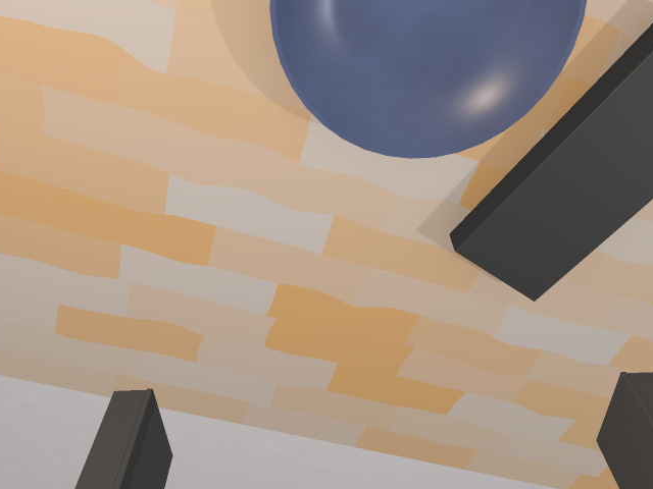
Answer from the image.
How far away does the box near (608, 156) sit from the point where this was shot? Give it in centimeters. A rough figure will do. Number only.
33
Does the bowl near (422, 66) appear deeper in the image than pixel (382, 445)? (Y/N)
N
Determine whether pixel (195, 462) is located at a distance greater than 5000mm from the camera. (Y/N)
N
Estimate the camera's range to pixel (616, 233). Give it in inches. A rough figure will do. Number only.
15
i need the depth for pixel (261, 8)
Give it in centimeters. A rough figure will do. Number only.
31
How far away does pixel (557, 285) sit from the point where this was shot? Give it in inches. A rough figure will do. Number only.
16
